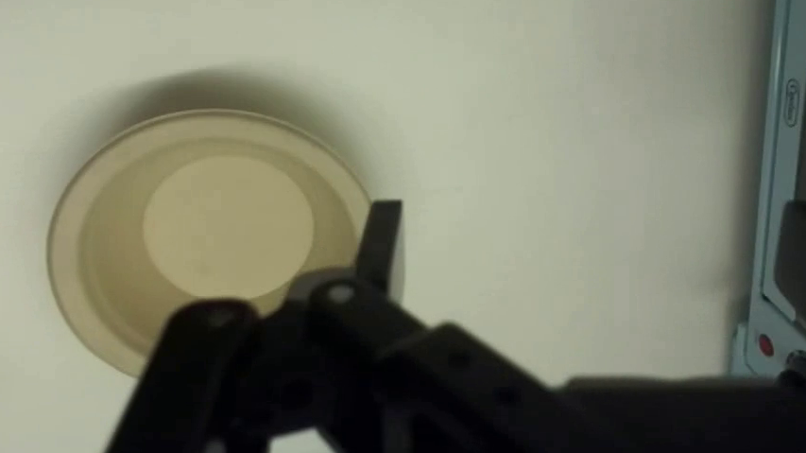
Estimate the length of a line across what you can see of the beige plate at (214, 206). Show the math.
True size ≈ 15.2 cm
Edges: (53, 289), (334, 156)
Size in pixels = √((334 - 53)² + (289 - 156)²) = 311 px
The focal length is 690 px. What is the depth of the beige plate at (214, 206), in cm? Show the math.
Depth = focal length × true size / size in pixels = 690 × 15.2 / 311 = 33.7 cm
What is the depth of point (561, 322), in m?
0.45
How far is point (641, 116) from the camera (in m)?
0.41
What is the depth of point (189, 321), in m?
0.11
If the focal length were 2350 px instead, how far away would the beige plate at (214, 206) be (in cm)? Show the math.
Depth = focal length × true size / size in pixels = 2350 × 15.2 / 311 = 114.9 cm
